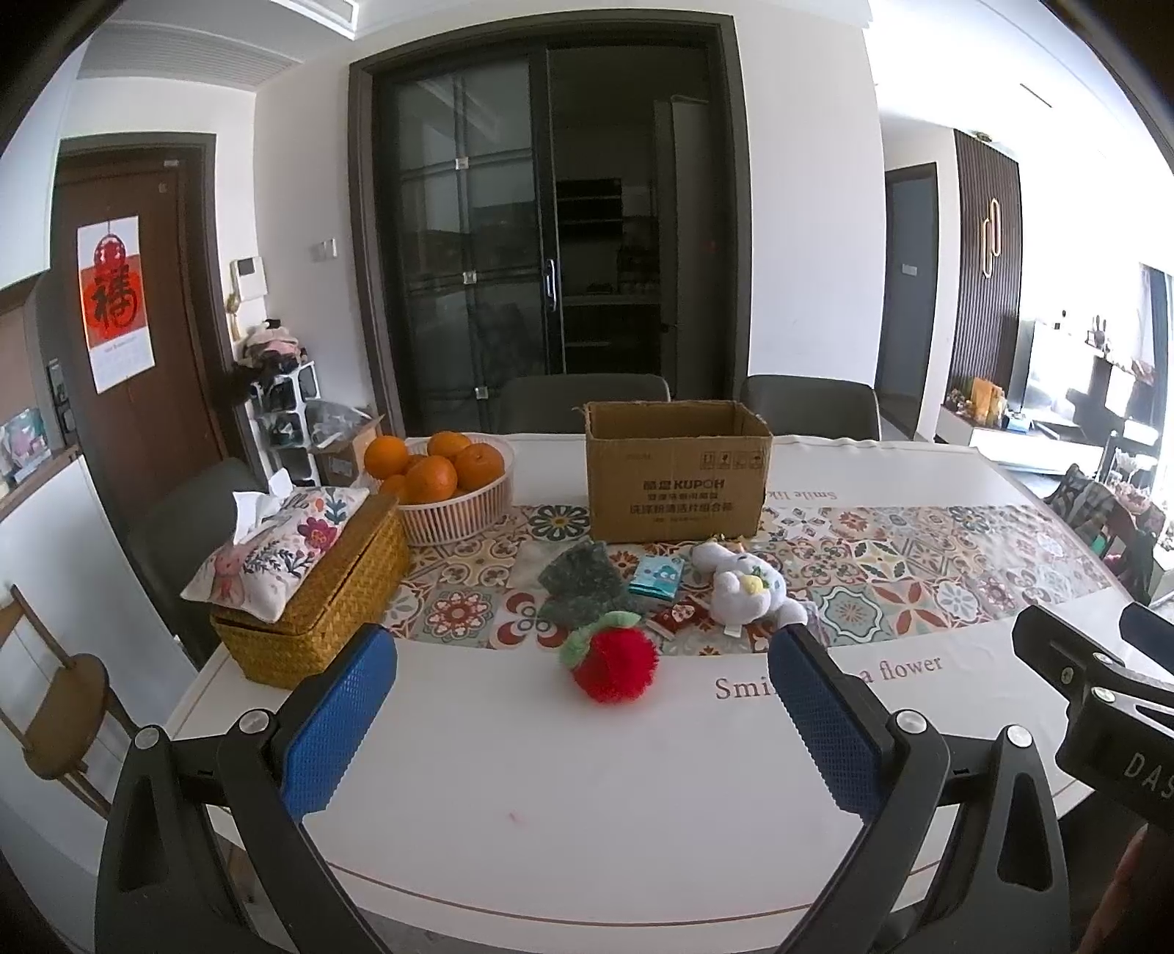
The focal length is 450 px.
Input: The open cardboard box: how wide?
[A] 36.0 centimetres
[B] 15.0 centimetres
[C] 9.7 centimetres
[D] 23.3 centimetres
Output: D
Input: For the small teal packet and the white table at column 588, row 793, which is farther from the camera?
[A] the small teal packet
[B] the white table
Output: A
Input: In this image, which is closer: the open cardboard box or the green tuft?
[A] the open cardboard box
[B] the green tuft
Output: B
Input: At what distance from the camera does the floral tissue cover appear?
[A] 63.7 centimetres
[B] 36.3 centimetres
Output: B
